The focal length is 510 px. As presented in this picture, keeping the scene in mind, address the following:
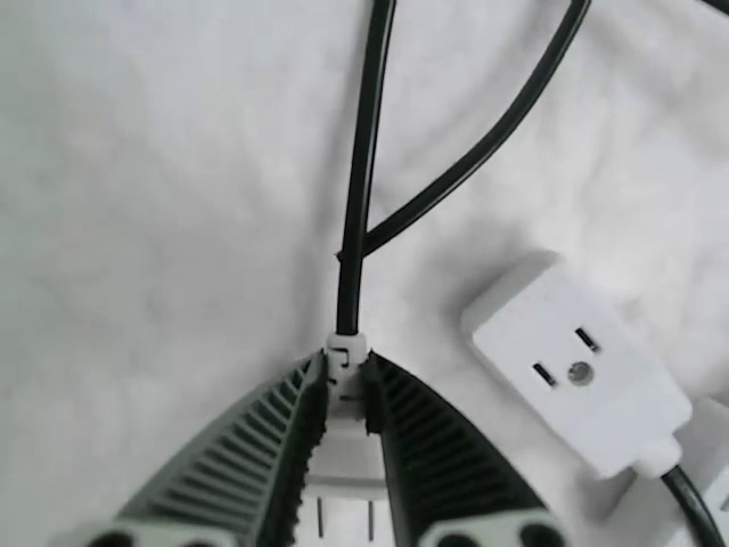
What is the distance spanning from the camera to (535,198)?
0.142 metres

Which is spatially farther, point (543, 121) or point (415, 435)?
point (543, 121)

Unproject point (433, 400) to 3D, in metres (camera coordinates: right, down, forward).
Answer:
(0.015, 0.027, 0.111)

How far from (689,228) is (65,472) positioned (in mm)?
197

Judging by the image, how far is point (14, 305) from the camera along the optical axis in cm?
14.9

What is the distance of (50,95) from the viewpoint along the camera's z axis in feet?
0.455

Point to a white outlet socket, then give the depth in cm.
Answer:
(580, 380), 13.4 cm

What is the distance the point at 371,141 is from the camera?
131mm

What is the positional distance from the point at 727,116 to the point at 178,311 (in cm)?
16.1

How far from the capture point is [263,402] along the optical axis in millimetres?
108

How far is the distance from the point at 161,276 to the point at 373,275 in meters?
0.060

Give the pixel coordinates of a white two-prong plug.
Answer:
(343, 455)

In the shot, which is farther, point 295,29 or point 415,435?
point 295,29

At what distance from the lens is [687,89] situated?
0.449 feet

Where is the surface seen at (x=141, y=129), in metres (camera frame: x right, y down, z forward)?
(-0.061, -0.040, 0.140)

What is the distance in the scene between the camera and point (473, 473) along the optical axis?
9.1cm

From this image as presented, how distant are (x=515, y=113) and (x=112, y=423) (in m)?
0.145

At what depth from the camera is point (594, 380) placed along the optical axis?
0.133 m
